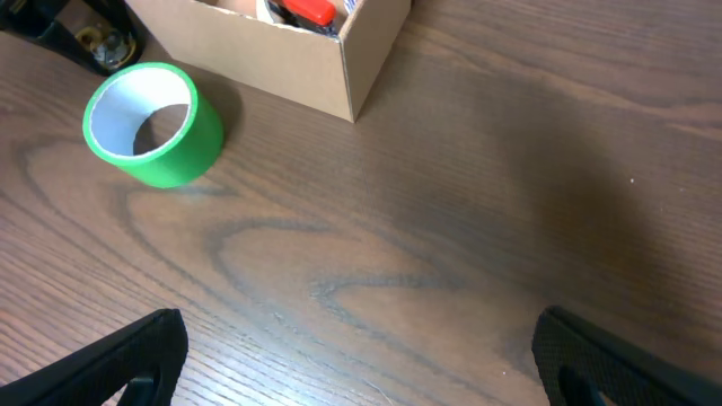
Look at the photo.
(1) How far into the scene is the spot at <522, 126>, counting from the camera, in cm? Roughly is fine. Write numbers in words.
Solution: Thirty centimetres.
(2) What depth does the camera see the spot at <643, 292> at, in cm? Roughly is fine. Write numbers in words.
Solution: Twenty-six centimetres.
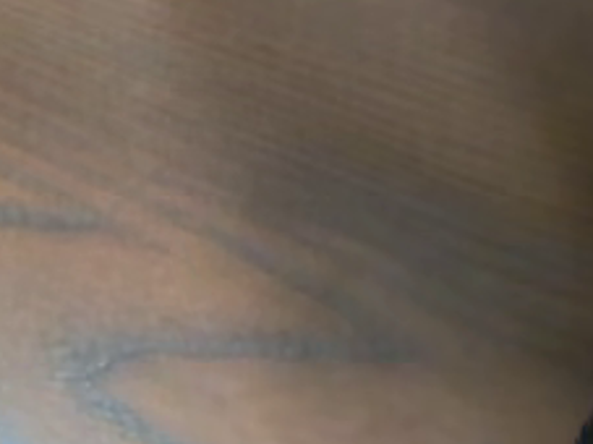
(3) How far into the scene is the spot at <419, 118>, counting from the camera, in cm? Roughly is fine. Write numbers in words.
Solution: Thirty centimetres.
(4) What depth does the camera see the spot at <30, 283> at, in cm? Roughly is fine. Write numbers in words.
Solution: Twenty-seven centimetres.
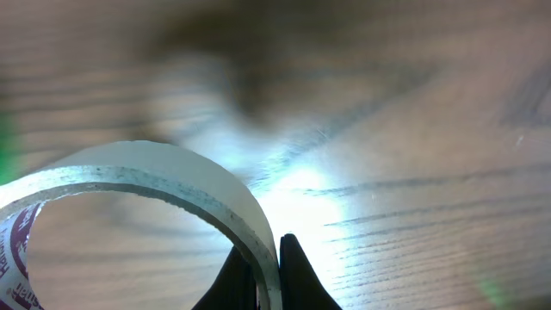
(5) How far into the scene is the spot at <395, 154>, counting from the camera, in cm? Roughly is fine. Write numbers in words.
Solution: Fifteen centimetres.
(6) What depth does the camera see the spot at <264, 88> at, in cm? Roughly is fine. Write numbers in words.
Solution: Fourteen centimetres.
